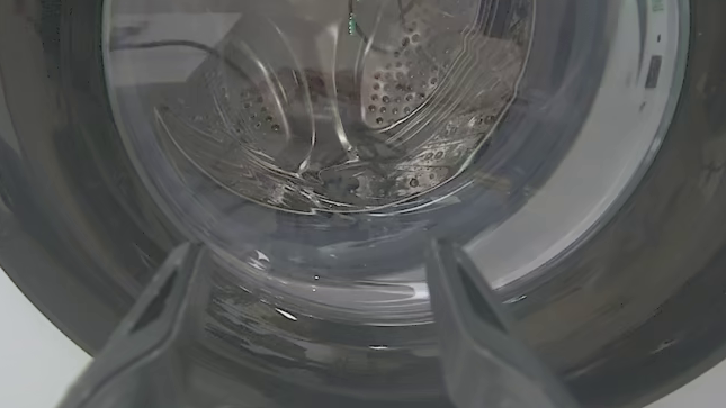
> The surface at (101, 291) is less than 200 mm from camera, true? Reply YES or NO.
NO
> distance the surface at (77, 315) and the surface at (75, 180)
88 mm
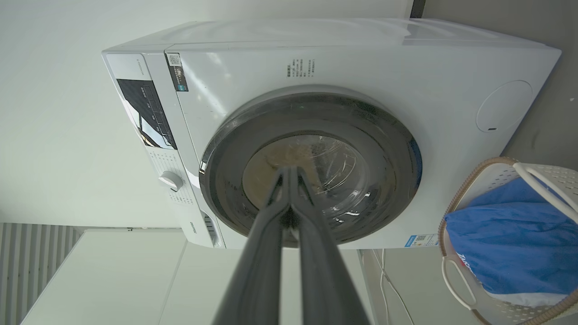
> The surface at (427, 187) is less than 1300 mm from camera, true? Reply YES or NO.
YES
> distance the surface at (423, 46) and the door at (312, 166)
318 mm
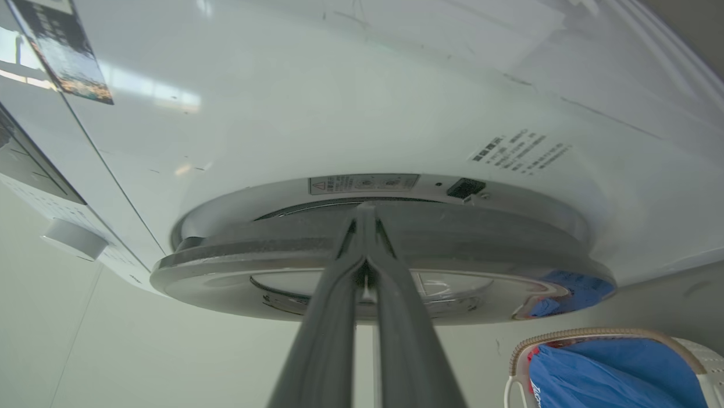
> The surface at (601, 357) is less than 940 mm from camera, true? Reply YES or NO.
YES
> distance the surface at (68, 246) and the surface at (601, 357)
711 mm
